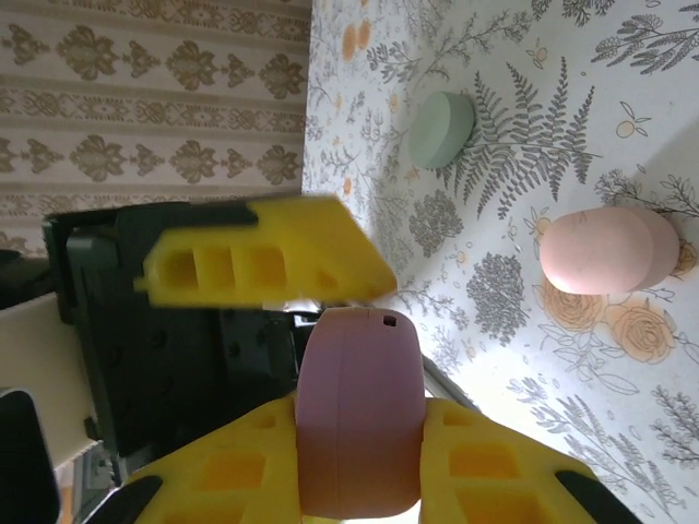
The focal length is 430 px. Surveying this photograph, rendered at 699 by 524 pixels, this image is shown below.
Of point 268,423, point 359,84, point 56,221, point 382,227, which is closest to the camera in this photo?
point 268,423

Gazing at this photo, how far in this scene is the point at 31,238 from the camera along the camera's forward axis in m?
0.627

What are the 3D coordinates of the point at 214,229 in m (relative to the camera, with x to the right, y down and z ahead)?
(-0.034, -0.008, 0.106)

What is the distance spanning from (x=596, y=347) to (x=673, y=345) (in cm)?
3.9

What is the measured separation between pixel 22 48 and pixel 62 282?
0.617 metres

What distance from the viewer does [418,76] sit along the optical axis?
0.363 m

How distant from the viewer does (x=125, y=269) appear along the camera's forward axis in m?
0.116

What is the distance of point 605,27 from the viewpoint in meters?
0.211

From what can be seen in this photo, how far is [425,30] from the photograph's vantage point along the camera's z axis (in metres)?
0.351

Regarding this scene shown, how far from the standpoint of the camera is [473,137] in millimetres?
305

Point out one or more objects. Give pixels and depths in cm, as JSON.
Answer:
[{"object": "charging case", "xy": [355, 415], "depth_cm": 8.3}, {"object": "pink case", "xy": [609, 248], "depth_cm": 18.8}, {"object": "green case", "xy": [442, 129], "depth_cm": 29.7}]

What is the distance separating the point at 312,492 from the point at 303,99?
70.8 centimetres

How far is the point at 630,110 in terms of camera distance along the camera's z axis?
20.2cm

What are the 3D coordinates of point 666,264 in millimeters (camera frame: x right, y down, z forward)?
(134, 1, 180)

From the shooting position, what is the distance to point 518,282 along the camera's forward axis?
27.4 cm

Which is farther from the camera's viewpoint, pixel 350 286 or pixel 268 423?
pixel 350 286

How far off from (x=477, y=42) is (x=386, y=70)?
13.5cm

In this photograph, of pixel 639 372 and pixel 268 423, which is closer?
pixel 268 423
